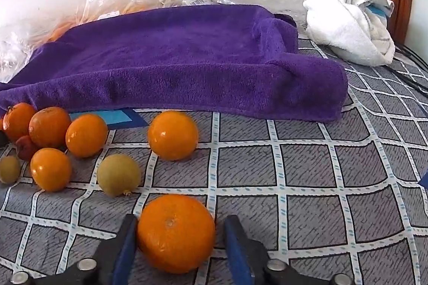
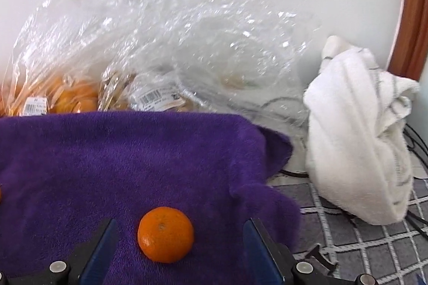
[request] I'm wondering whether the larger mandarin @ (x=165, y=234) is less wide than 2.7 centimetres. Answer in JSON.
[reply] {"estimate": false}
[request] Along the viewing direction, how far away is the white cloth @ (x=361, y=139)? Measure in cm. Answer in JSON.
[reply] {"estimate_cm": 14.9}
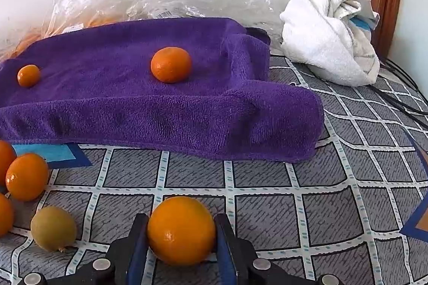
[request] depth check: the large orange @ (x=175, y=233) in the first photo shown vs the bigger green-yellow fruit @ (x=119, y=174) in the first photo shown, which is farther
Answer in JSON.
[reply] {"estimate": "bigger green-yellow fruit"}
